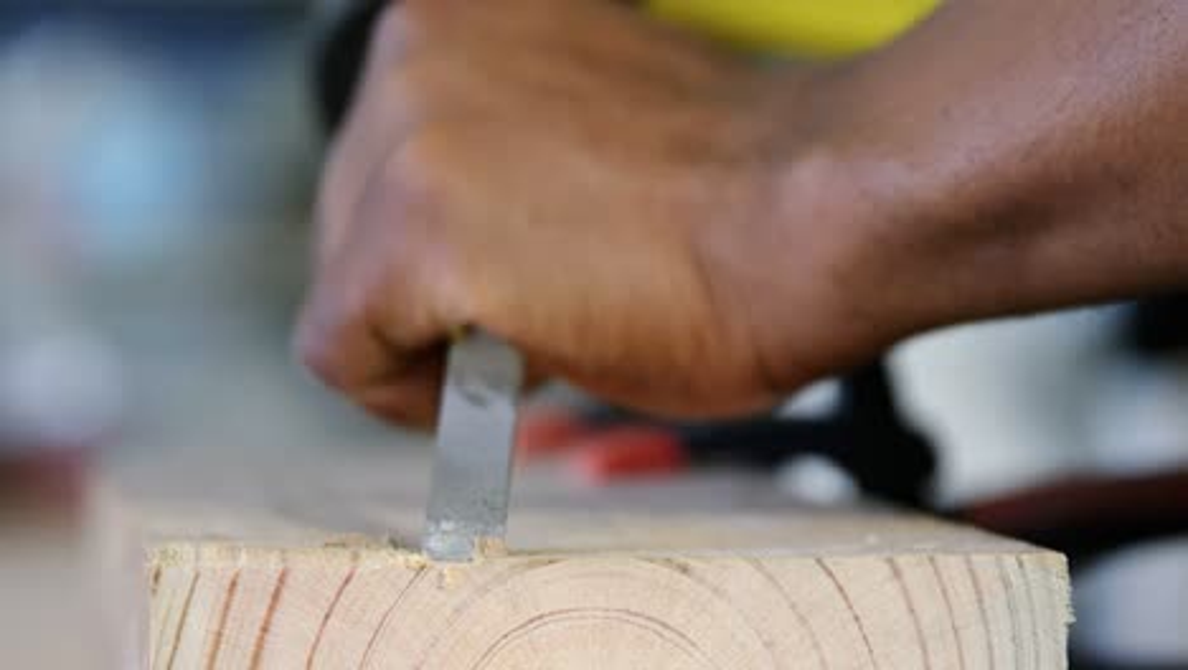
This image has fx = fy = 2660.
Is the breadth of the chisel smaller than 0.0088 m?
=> No.
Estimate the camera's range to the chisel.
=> Somewhere near 0.709 m.
